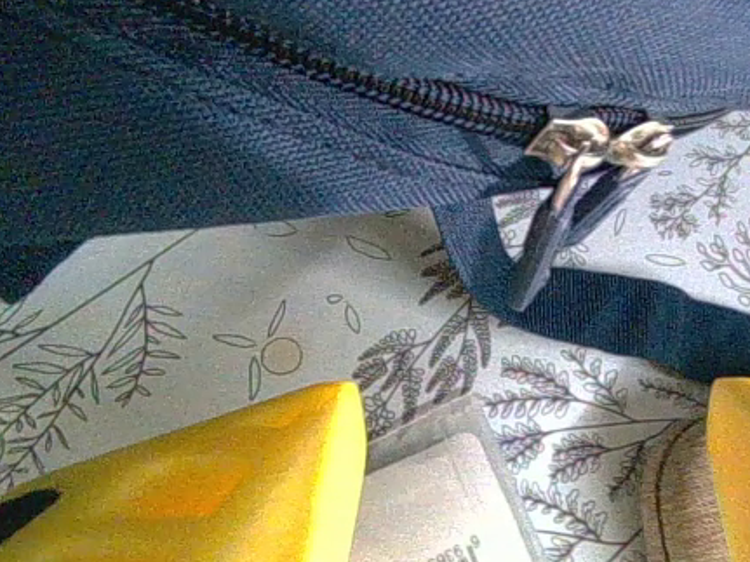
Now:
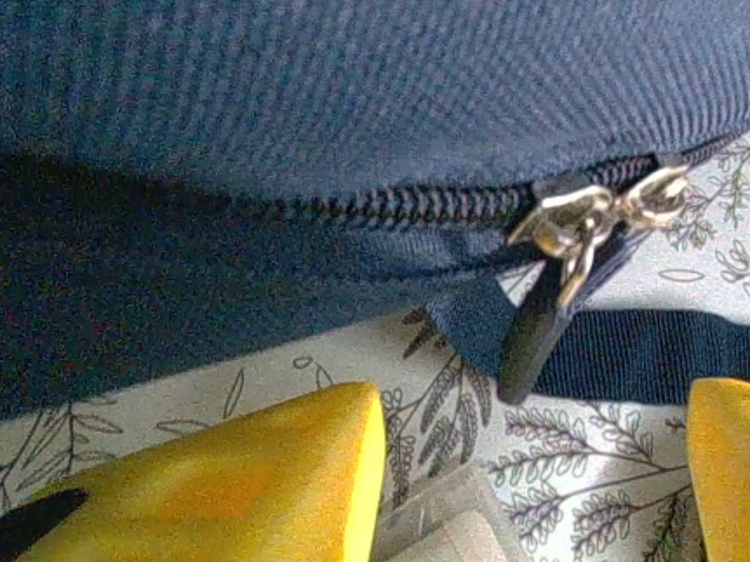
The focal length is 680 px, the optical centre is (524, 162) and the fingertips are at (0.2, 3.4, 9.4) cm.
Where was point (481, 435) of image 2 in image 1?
[479, 374]
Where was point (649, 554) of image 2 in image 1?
[615, 487]
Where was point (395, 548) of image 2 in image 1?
[404, 454]
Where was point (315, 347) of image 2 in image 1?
[345, 285]
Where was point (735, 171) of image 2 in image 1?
[722, 175]
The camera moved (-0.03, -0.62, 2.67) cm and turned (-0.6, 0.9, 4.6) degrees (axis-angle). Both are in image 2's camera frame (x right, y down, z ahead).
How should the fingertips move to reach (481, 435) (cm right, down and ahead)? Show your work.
Same point in image 1: (479, 374)
Lens distortion: small
Without the rotation = (479, 374) rotated by (0.6, -0.9, -4.6) degrees = (485, 370)
Disparity in y = 370 - 435 = -65 px
Pixels from centre = 370 - 162 = 208 px
Depth = (focal length * move down - pixels from centre * move ahead) / disparity = (680 * (-0.62) - 208 * 2.67) / (-65) = (-421.6 - 555.36) / (-65) = -976.96 / (-65) = 15.0 cm
Right of the camera = (x - centre x) * depth / focal length = (481 - 524) * 15.0 / 680 = -0.9 cm
Down from the camera = (y - centre y) * depth / focal length = (435 - 162) * 15.0 / 680 = 6.0 cm
From the fingertips = (right, down, depth) - fingertips = (-0.9, 6.0, 15.0) - (0.2, 3.4, 9.4) = (-1.1, 2.6, 5.6) cm
Would closing now pinch that exact spot? no
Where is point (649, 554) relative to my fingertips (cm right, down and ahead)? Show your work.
Same point in image 1: (615, 487)
Lens distortion: small
Without the rotation = (615, 487) rotated by (0.6, -0.9, -4.6) degrees = (629, 470)
Disparity in y = 470 - 554 = -84 px
Pixels from centre = 470 - 162 = 308 px
Depth = (focal length * move down - pixels from centre * move ahead) / disparity = (680 * (-0.62) - 308 * 2.67) / (-84) = (-421.6 - 822.36) / (-84) = -1243.96 / (-84) = 14.8 cm
Right of the camera = (x - centre x) * depth / focal length = (649 - 524) * 14.8 / 680 = 2.7 cm
Down from the camera = (y - centre y) * depth / focal length = (554 - 162) * 14.8 / 680 = 8.5 cm
From the fingertips = (right, down, depth) - fingertips = (2.7, 8.5, 14.8) - (0.2, 3.4, 9.4) = (2.5, 5.1, 5.4) cm
Would closing now pinch that exact spot? no
